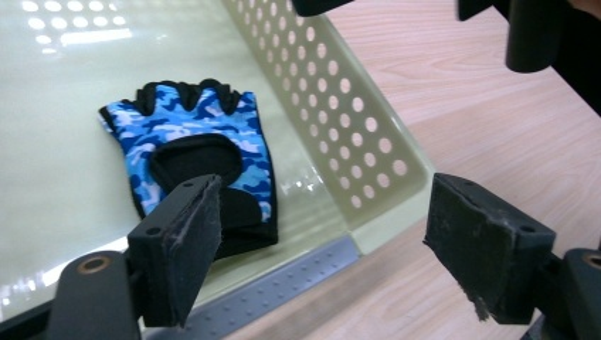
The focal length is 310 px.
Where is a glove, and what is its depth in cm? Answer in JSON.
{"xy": [186, 131], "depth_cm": 18.4}
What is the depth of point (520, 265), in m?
0.07
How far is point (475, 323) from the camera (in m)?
0.22
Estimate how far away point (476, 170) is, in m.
0.30
